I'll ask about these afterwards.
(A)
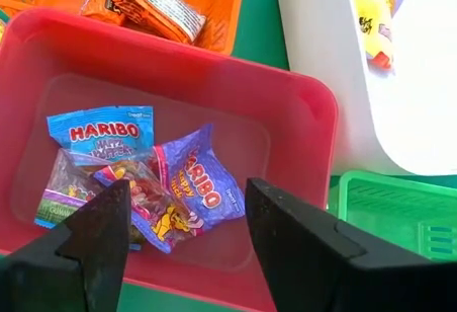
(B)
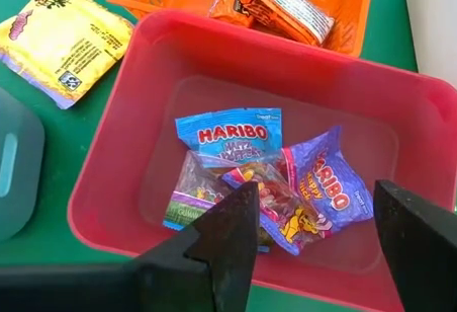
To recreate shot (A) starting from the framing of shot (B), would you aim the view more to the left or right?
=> right
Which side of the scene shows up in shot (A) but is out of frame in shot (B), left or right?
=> right
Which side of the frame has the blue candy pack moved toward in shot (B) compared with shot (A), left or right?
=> right
